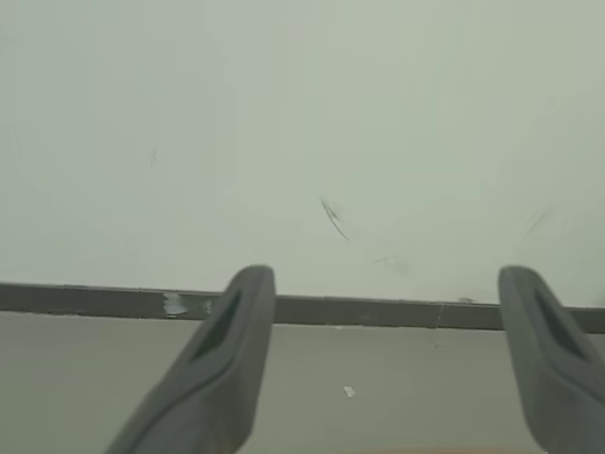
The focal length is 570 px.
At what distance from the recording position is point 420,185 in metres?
0.660

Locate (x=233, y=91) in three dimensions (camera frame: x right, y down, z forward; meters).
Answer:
(-0.071, -0.142, 0.611)

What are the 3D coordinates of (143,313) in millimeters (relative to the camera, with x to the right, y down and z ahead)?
(-202, 112, 787)

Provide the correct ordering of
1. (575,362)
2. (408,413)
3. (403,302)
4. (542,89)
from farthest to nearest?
(403,302), (408,413), (542,89), (575,362)

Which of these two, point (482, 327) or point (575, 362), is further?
point (482, 327)

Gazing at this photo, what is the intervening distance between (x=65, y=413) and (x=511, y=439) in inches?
19.34

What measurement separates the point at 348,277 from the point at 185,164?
0.816 feet

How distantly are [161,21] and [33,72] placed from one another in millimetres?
148

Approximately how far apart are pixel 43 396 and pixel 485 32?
2.024 ft

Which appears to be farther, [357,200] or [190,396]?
[357,200]

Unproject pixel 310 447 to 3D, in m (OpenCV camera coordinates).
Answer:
(0.010, 0.237, 0.626)

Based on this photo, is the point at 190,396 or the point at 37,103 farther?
the point at 37,103

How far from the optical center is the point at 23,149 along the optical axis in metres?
0.671

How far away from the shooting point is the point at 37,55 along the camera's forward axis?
0.605m

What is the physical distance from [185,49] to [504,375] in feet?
1.771

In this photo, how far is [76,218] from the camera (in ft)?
2.368

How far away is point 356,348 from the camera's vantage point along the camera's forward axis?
0.748m

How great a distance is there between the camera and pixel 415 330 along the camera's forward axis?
775 mm

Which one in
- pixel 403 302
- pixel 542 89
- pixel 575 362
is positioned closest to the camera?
pixel 575 362

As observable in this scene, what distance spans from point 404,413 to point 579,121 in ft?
1.290

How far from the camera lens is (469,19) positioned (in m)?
0.541

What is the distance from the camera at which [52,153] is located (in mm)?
670

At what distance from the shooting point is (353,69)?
1.918ft
